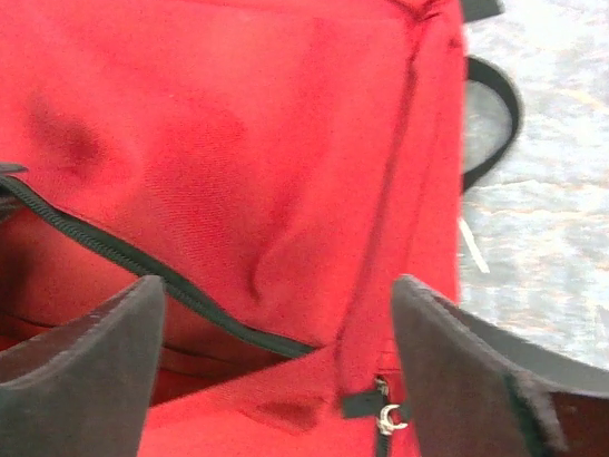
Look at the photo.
the point at (264, 91) distance to camera - 23.8 cm
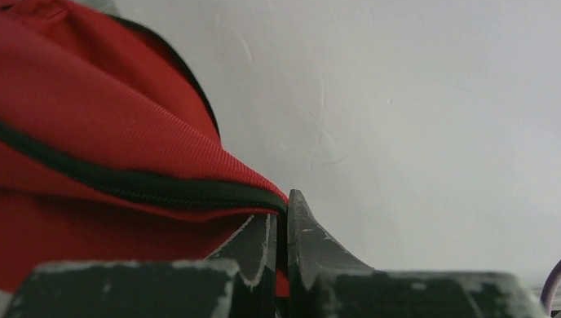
the point at (432, 132) distance to camera - 60.0 cm
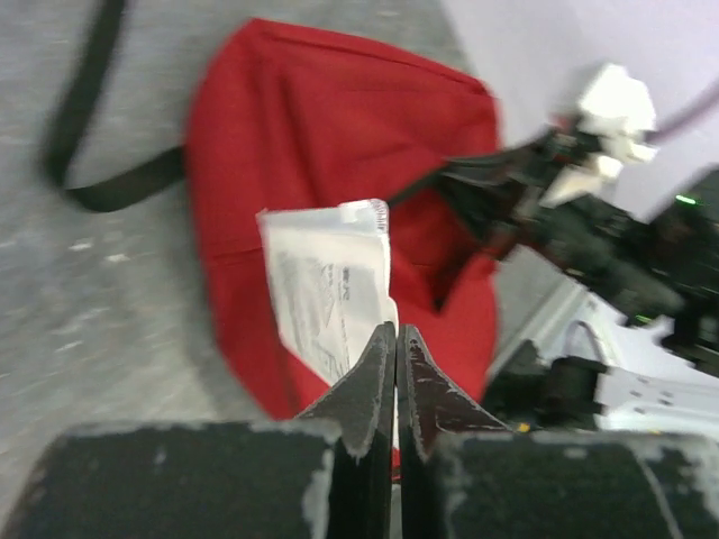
the point at (562, 293) distance to camera - 78.7 cm
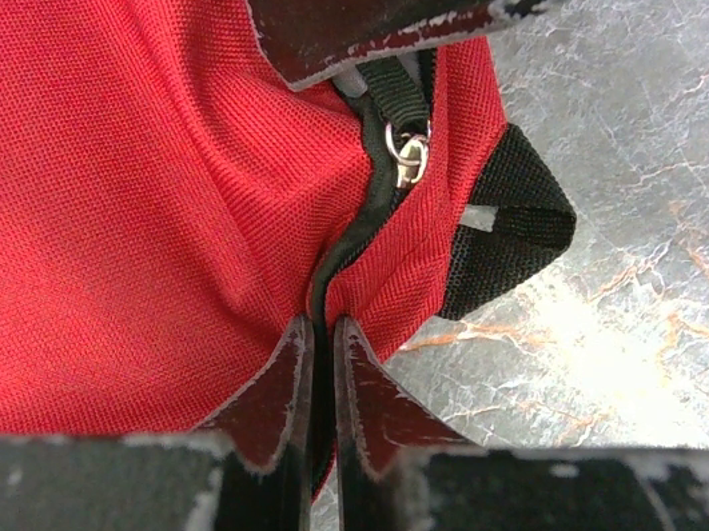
the point at (220, 228) distance to camera - 14.5 cm
